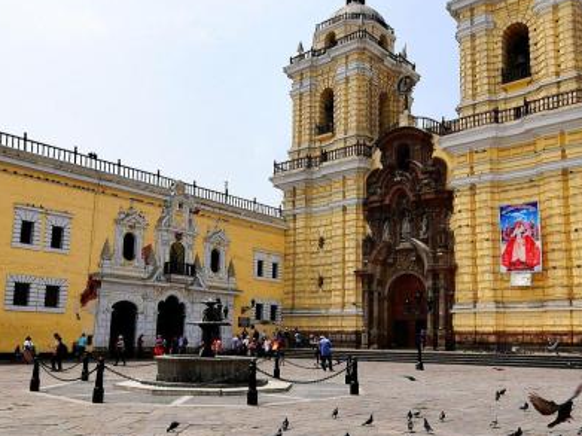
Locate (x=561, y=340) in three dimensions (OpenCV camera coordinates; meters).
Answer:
(9.92, 4.46, 24.53)

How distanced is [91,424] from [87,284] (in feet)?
61.3

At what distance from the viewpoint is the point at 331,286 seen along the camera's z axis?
3386cm

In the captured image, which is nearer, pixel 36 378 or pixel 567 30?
pixel 36 378

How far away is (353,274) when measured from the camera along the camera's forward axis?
108 ft

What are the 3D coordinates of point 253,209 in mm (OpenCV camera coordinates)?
(-1840, -460, 34964)

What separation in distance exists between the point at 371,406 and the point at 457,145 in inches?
761

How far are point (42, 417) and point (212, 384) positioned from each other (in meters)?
4.18

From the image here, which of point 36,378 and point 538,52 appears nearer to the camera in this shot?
point 36,378

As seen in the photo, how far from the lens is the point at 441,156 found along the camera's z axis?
30537 mm

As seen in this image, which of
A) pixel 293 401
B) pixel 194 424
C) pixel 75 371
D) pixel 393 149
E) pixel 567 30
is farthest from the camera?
pixel 393 149

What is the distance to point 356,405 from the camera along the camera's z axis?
11.6 meters

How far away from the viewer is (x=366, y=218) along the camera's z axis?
109ft

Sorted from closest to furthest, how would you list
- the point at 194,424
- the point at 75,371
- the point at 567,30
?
the point at 194,424
the point at 75,371
the point at 567,30

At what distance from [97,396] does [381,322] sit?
70.8ft

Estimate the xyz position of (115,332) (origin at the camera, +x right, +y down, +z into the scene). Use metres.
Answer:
(-6.96, 4.57, 27.90)

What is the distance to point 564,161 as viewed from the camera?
2549 centimetres

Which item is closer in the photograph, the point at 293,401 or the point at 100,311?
the point at 293,401

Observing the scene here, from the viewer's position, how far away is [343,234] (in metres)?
33.8

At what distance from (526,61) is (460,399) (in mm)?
20505

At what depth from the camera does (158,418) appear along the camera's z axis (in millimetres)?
9629

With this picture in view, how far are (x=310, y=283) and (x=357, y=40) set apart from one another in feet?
41.4

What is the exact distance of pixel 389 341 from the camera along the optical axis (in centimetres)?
3167
